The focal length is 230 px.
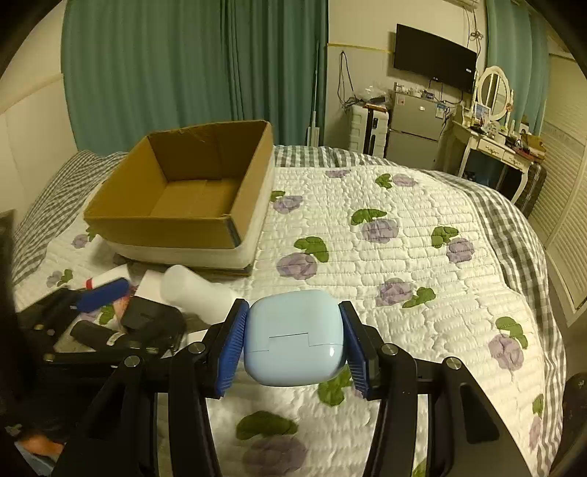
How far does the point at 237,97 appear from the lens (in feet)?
5.94

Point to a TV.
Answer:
(435,57)

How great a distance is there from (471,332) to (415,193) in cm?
22.3

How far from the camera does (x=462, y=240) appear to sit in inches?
9.64

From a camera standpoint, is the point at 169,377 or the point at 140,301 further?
the point at 140,301

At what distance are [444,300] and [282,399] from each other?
0.19 m

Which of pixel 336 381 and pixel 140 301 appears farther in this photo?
pixel 140 301

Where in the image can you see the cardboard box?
(183, 191)

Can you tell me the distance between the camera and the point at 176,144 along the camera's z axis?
306 millimetres

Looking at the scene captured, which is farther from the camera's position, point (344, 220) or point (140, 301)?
point (344, 220)

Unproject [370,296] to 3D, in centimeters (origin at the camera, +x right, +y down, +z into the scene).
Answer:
(8.6, 5.5, 23.4)

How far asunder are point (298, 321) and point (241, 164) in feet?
1.01

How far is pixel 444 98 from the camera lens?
4.225ft

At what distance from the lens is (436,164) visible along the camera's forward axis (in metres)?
1.61

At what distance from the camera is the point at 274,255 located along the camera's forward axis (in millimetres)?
284

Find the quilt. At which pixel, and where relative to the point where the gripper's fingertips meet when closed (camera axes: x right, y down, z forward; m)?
(404, 257), offset (0.135, -0.023, 0.123)

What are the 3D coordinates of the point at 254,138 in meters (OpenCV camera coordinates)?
(-0.056, -0.155, 0.299)

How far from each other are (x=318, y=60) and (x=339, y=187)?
1894 millimetres

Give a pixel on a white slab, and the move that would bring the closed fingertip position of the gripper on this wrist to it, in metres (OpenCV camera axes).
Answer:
(191, 255), offset (-0.107, -0.027, 0.092)

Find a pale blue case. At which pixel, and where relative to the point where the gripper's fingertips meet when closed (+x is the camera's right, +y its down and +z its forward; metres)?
(295, 339), offset (0.000, 0.003, -0.040)

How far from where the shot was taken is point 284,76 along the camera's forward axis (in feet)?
5.29

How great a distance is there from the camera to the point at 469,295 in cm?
18.9
